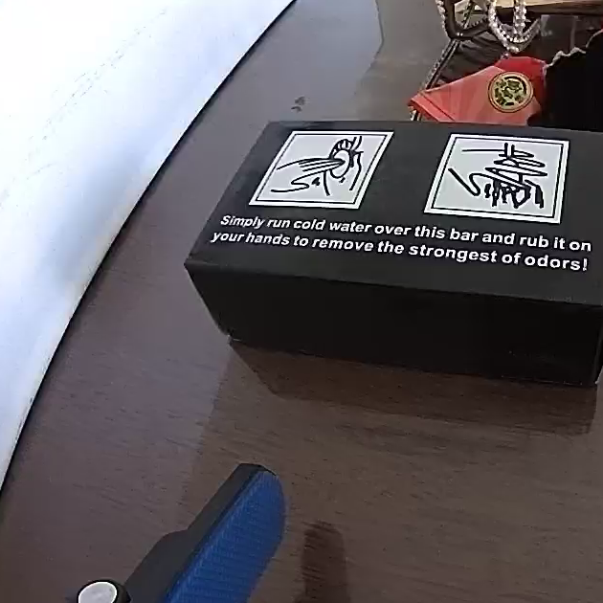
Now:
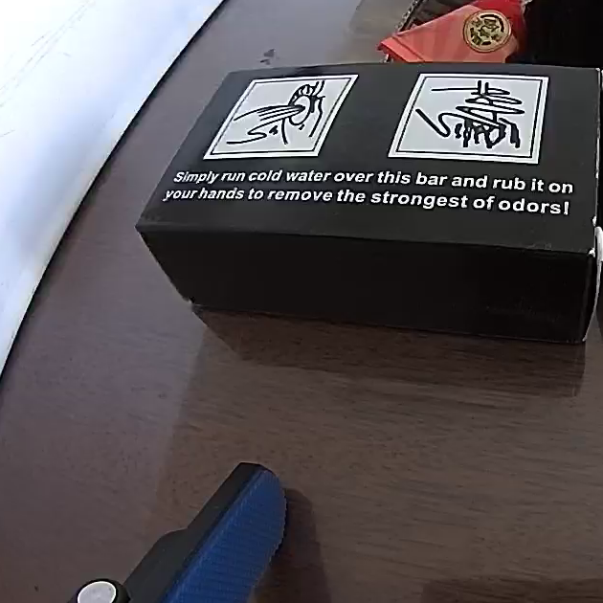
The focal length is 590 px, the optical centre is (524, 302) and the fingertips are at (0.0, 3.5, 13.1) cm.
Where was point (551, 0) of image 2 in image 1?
[571, 65]
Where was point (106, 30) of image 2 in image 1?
[145, 70]
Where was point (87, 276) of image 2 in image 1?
[123, 307]
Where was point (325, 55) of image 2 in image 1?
[357, 108]
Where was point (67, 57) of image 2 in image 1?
[108, 96]
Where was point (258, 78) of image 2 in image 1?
[298, 129]
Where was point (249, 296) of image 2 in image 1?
[285, 334]
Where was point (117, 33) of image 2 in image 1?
[154, 74]
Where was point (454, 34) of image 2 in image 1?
[479, 94]
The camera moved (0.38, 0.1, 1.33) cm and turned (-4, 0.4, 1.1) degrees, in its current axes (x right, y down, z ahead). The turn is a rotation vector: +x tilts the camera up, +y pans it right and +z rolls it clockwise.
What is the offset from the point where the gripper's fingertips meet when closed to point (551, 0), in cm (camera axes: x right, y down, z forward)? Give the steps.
In image 1: (571, 65)
Lens distortion: too large to triangulate
Estimated depth ≈ 14.9 cm
Right of the camera ≈ 0.8 cm
Down from the camera ≈ -8.4 cm
Offset = (right, down, depth) - fingertips = (0.8, -8.4, 14.9) - (0.0, 3.5, 13.1) = (0.8, -11.9, 1.8) cm
Between the fingers? no
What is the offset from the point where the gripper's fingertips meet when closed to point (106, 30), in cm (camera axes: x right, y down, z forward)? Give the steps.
In image 1: (145, 70)
Lens distortion: too large to triangulate
Estimated depth ≈ 15.6 cm
Right of the camera ≈ -15.0 cm
Down from the camera ≈ -9.8 cm
Offset = (right, down, depth) - fingertips = (-15.0, -9.8, 15.6) - (0.0, 3.5, 13.1) = (-15.0, -13.3, 2.5) cm
Between the fingers? no
